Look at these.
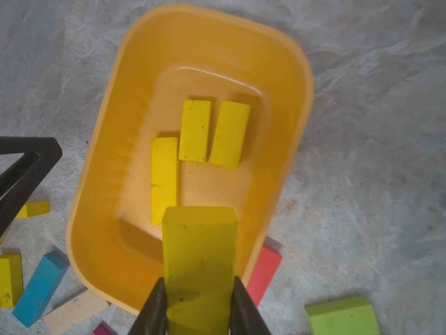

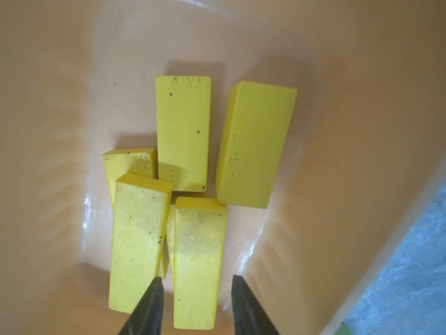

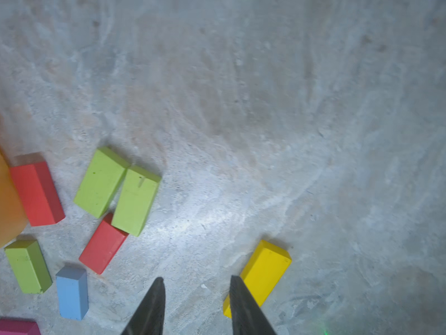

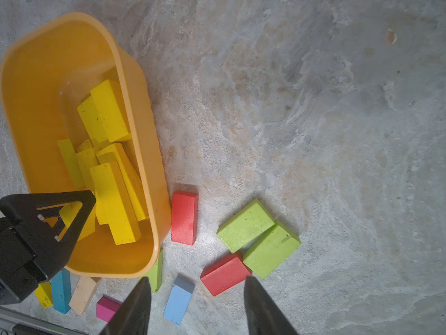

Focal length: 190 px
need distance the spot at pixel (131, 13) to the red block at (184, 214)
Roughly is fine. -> 0.23 m
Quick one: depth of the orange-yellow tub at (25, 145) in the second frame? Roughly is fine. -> 0.08 m
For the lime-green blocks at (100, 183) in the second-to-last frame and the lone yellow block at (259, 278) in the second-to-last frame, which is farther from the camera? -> the lone yellow block
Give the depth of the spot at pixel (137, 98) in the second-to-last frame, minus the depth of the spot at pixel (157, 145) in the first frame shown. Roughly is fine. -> -0.04 m
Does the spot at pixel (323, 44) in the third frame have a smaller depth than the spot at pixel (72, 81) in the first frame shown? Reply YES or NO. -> YES
